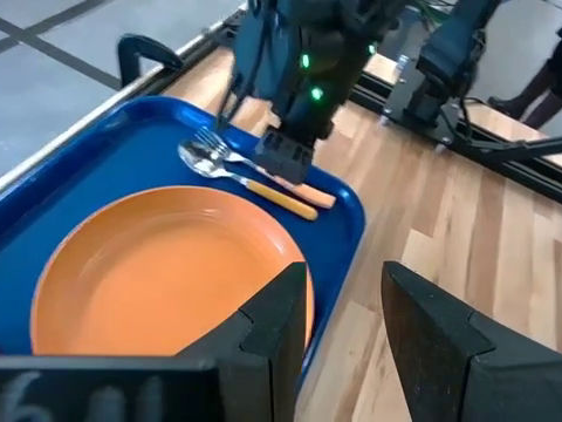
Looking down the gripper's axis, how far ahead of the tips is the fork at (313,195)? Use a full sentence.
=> In the pointing direction, the distance still to close between the jaws and the fork at (313,195) is 38 centimeters.
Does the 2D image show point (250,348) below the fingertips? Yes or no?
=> Yes.
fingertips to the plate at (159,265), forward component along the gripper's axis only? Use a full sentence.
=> The axial distance from the jaws to the plate at (159,265) is 26 centimeters.
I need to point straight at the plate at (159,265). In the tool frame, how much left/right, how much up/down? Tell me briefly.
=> You'd move 17 centimeters to the left and 13 centimeters down.
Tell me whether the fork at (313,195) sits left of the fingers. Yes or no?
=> Yes
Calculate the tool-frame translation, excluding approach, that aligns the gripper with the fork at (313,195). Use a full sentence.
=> The gripper should go 1 centimeter to the left and 9 centimeters down.
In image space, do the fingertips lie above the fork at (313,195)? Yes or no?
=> No.
